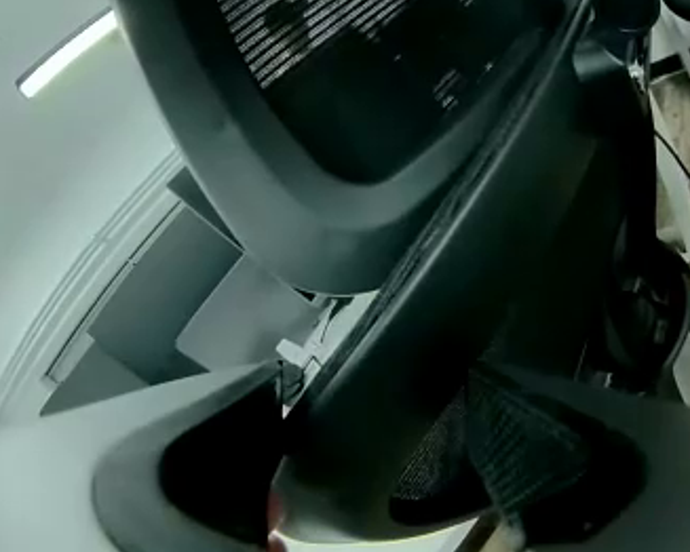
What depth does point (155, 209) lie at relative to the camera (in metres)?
2.890

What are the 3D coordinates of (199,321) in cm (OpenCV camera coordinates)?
(-32.4, 10.7, 69.3)

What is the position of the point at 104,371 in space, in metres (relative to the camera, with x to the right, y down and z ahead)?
(-0.674, 0.291, 0.797)

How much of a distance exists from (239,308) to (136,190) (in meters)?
2.840

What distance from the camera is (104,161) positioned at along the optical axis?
2507 millimetres

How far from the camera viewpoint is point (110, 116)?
7.684 ft

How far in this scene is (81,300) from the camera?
2.900m

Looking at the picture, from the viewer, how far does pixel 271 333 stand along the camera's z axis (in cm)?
74.6

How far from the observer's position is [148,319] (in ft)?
2.675

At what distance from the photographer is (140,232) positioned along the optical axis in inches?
115.28

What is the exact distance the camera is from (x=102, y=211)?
2.701 meters

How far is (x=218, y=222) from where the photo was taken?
1.514 ft

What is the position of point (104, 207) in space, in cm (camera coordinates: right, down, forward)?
(-236.2, -58.1, 269.1)
